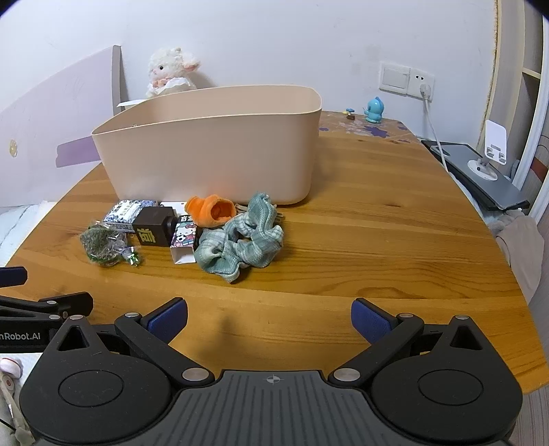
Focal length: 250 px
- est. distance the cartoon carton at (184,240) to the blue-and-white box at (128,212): 10.6 cm
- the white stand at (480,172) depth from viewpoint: 48.6 cm
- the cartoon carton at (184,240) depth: 23.6 cm
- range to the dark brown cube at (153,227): 24.5 cm
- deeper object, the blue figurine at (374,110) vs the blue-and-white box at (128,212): the blue figurine
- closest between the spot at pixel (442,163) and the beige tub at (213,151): the beige tub at (213,151)
